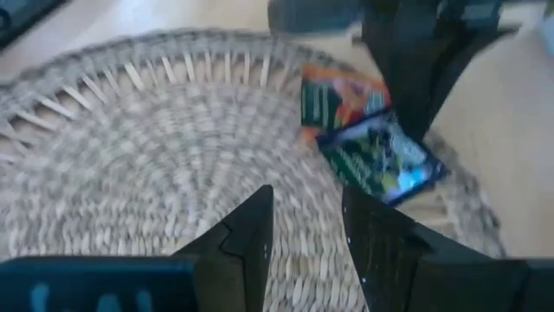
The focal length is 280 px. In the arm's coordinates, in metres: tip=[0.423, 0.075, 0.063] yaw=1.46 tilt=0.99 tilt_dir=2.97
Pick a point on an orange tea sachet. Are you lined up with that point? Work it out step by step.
Orange tea sachet: pixel (337, 99)
Spot straight below the gripper: (285, 251)
Gap right in the image ≈ 0.039 m
Gap up in the image ≈ 0.110 m
Image right, in the arm's axes = (cos(yaw), sin(yaw)) = (cos(1.46), sin(1.46)) = (0.111, 0.994)
Image up, in the arm's axes = (-sin(yaw), cos(yaw)) = (-0.994, 0.111)
Move = gap right × image right + gap up × image up = 0.039 × (0.111, 0.994) + 0.110 × (-0.994, 0.111) = (-0.105, 0.051) m
Target = tip + move = (0.423, 0.075) + (-0.105, 0.051) = (0.318, 0.126) m
Length of the move = √((-0.105)² + 0.051²) = 0.117 m
Lined up (within 0.02 m)? 0.117 ≥ 0.02, so no
